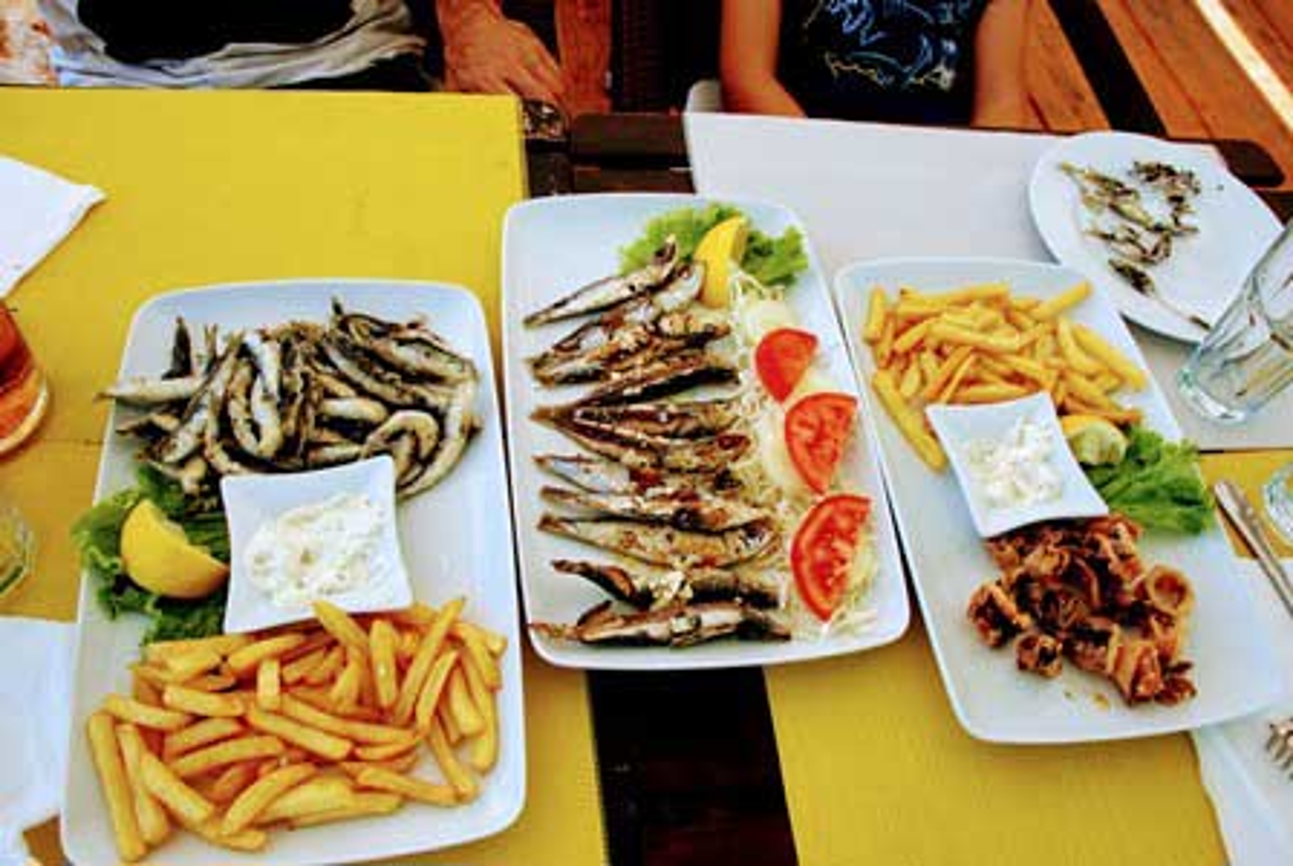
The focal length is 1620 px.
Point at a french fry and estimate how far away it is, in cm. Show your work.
Location: (342, 725)
Edge pixels: (284, 708), (402, 740)
Size in pixels = √((402 - 284)² + (740 - 708)²) = 122 px
Real size ≈ 5.9 cm
Depth = focal length × real size / size in pixels = 1620 × 5.9 / 122 = 78.3 cm
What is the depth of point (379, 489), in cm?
87.1
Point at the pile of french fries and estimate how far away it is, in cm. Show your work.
Location: (988, 356)
Edge pixels: (873, 350), (1144, 373)
Size in pixels = √((1144 - 873)² + (373 - 350)²) = 272 px
Real size ≈ 17.0 cm
Depth = focal length × real size / size in pixels = 1620 × 17.0 / 272 = 101.2 cm
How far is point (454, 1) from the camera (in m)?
1.289
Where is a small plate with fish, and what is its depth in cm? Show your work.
Location: (688, 443)
Edge pixels: (607, 200), (763, 662)
Size in pixels = √((763 - 607)² + (662 - 200)²) = 488 px
Real size ≈ 28.5 cm
Depth = focal length × real size / size in pixels = 1620 × 28.5 / 488 = 94.6 cm
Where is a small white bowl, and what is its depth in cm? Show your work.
Location: (295, 495)
Edge pixels: (232, 561), (393, 518)
Size in pixels = √((393 - 232)² + (561 - 518)²) = 167 px
Real size ≈ 8.8 cm
Depth = focal length × real size / size in pixels = 1620 × 8.8 / 167 = 85.4 cm
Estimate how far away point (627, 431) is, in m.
0.946
